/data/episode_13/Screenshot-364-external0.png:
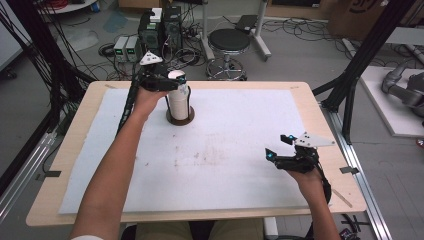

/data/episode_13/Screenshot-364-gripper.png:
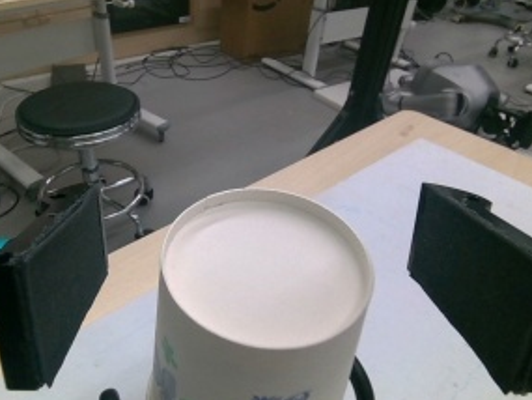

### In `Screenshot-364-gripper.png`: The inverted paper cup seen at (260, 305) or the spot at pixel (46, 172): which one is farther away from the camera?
spot at pixel (46, 172)

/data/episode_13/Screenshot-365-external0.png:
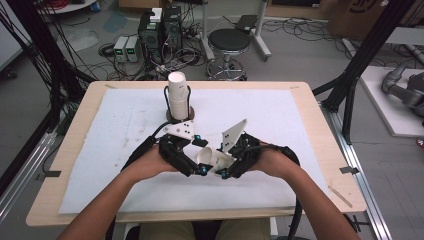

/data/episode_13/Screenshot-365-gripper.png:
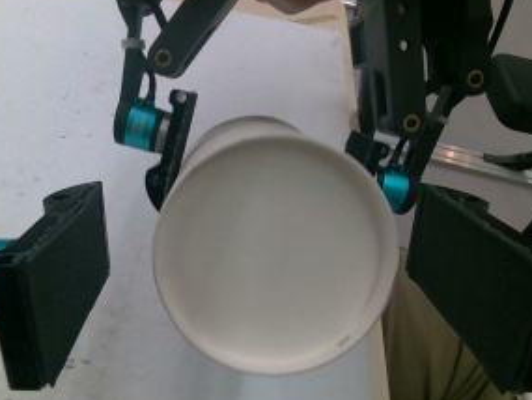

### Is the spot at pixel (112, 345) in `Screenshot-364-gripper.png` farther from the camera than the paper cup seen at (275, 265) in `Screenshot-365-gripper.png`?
yes

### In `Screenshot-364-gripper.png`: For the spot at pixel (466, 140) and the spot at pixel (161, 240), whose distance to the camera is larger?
spot at pixel (466, 140)

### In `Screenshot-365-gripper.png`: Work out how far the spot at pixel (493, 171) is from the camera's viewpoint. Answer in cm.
122.3

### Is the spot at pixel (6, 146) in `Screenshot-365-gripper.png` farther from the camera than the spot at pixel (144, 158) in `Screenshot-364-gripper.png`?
no

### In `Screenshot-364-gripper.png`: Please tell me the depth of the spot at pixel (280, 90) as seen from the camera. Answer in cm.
226.0

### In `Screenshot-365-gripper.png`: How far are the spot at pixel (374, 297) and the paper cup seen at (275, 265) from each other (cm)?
2.4

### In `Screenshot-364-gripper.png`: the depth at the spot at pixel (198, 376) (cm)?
9.2

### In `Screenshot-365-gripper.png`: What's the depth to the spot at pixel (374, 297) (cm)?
9.7

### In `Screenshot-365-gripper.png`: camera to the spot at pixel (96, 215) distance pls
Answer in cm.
9.3

